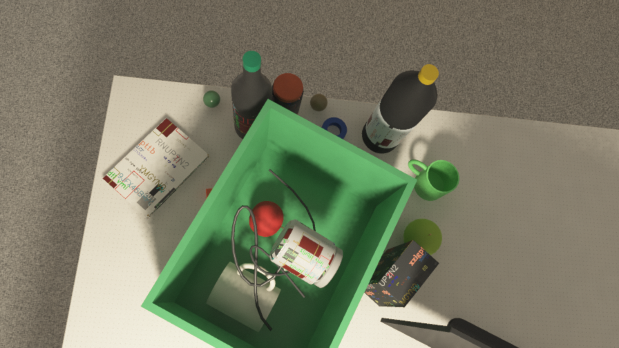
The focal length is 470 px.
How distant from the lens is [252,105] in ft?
2.803

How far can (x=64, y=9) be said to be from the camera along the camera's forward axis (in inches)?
81.84

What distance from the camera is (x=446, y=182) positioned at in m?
1.047

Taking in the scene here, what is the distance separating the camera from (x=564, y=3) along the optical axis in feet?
7.940

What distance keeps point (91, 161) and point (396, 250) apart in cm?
148.0

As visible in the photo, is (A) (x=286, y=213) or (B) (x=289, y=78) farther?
(A) (x=286, y=213)

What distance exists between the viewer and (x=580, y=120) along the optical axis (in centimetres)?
224.9

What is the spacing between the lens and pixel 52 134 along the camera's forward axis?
1.930m

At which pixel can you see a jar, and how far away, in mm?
[288,92], 928 mm

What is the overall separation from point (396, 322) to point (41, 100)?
1808mm

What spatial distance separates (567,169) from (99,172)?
1059 mm

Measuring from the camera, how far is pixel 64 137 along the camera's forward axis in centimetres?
193.2

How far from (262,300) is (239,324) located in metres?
0.109

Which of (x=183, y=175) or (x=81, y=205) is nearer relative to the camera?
(x=183, y=175)

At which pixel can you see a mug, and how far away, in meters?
[242,295], 0.863 meters

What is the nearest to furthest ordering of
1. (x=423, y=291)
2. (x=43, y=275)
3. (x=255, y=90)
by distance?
(x=255, y=90) < (x=423, y=291) < (x=43, y=275)

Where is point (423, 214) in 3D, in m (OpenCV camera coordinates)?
(0.254, 0.090, 1.043)

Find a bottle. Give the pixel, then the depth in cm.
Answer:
(249,93), 83.2 cm

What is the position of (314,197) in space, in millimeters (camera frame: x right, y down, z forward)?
(11, 50, 1020)

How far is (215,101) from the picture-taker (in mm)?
1021
